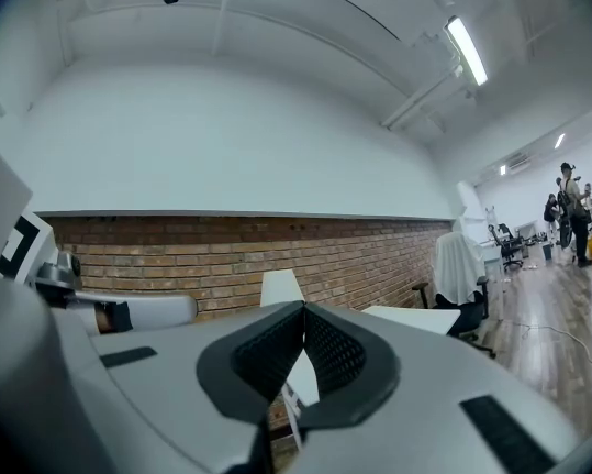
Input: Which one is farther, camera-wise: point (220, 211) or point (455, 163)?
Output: point (455, 163)
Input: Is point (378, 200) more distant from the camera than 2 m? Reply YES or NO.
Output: NO
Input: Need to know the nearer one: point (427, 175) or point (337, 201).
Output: point (337, 201)
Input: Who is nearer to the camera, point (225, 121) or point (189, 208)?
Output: point (189, 208)
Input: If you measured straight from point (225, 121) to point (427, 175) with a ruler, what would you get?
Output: approx. 2.847 m
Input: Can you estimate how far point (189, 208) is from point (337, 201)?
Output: approx. 0.911 m
